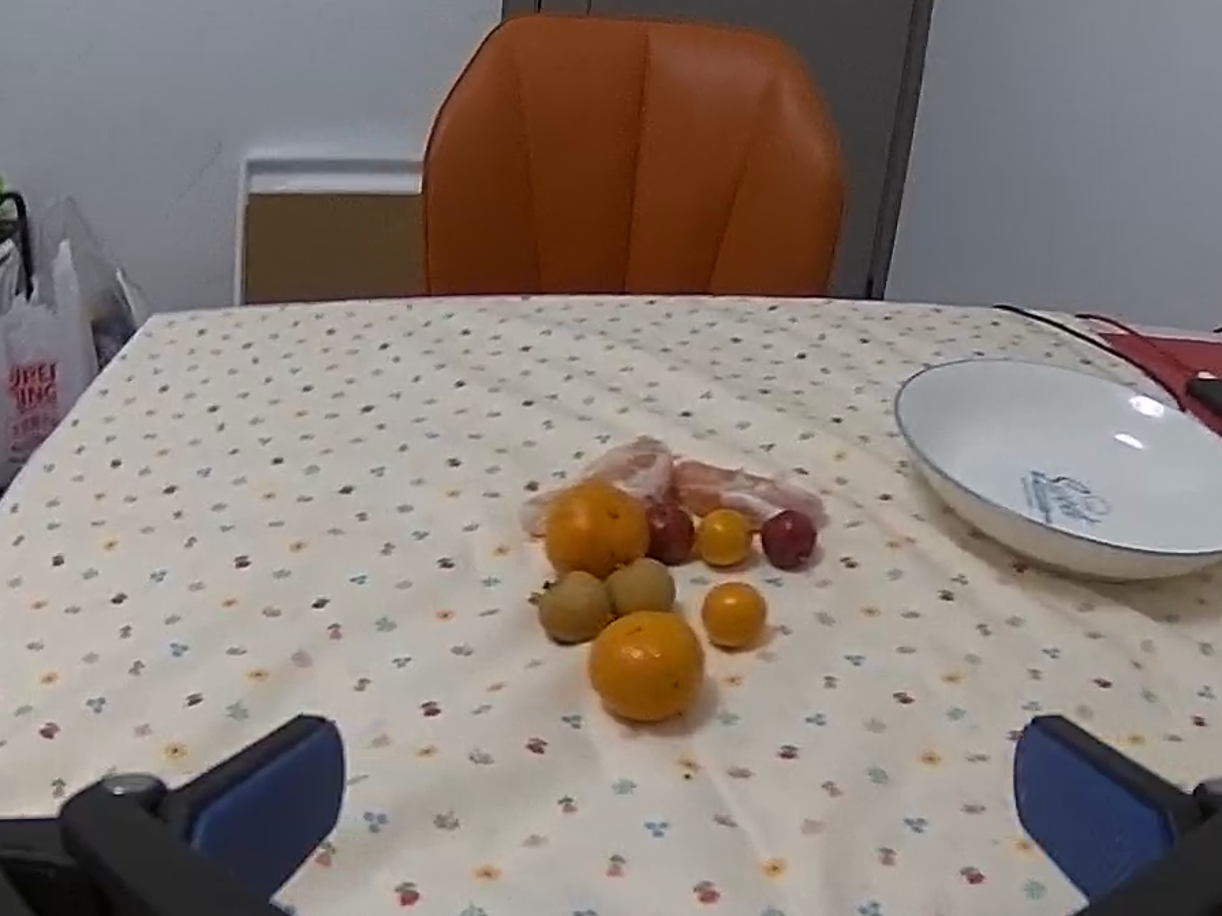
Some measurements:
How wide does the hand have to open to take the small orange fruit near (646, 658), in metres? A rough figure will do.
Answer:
0.04 m
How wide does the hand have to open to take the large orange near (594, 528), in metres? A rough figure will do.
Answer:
0.04 m
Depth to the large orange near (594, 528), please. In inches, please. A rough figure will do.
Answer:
16 in
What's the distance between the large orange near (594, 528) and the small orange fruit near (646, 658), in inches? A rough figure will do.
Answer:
3 in
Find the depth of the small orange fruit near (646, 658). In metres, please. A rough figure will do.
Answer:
0.34 m
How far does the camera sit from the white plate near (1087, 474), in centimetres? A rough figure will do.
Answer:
54 cm
